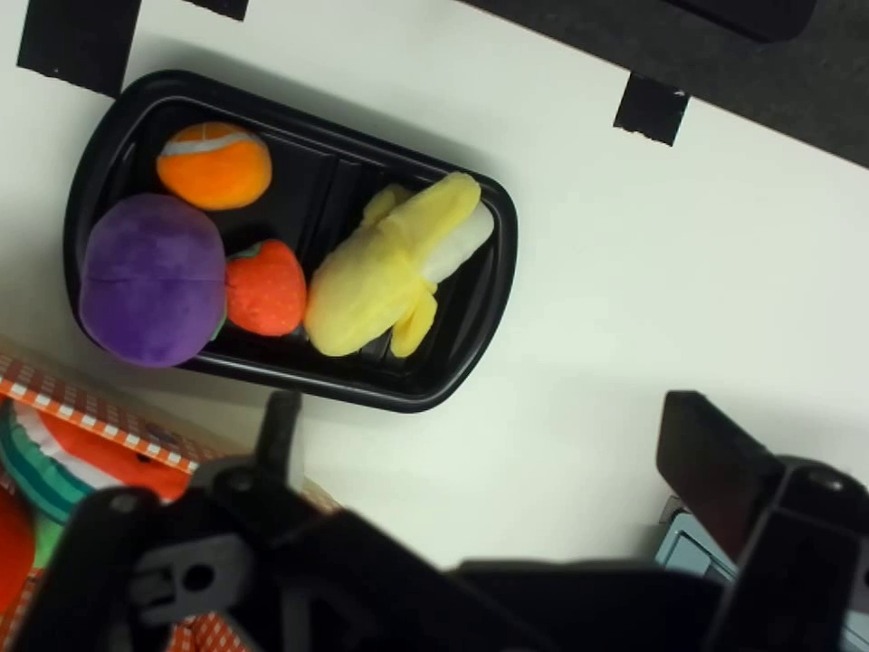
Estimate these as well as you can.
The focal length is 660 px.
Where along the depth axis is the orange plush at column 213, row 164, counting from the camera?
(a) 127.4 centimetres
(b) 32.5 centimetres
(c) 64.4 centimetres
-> (b) 32.5 centimetres
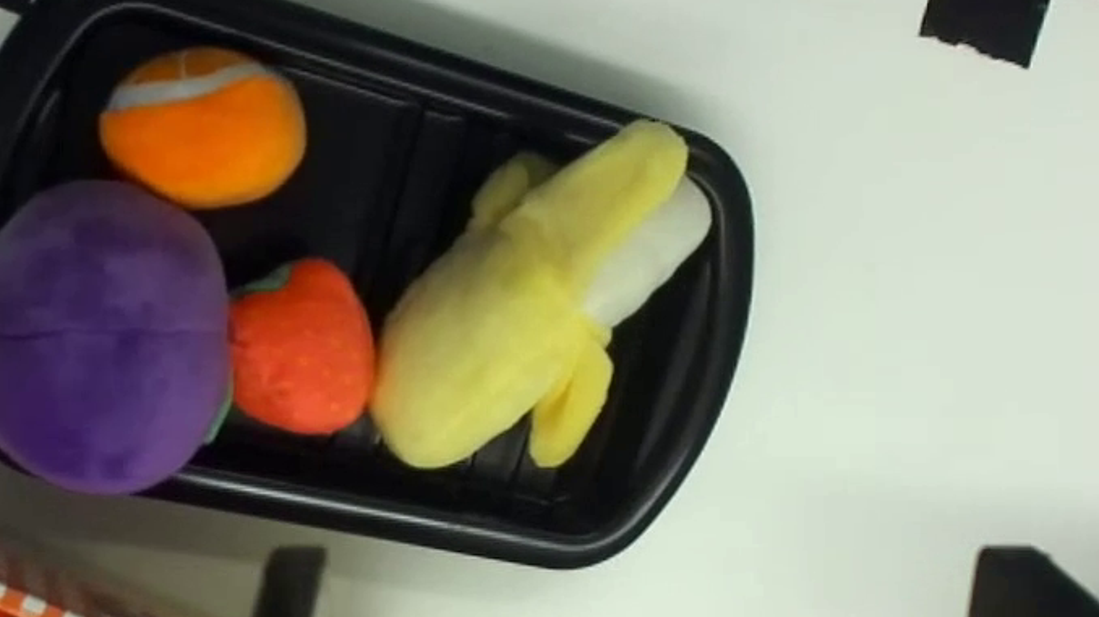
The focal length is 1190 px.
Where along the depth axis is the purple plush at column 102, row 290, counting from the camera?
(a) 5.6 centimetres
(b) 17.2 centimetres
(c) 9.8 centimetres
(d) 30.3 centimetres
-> (d) 30.3 centimetres
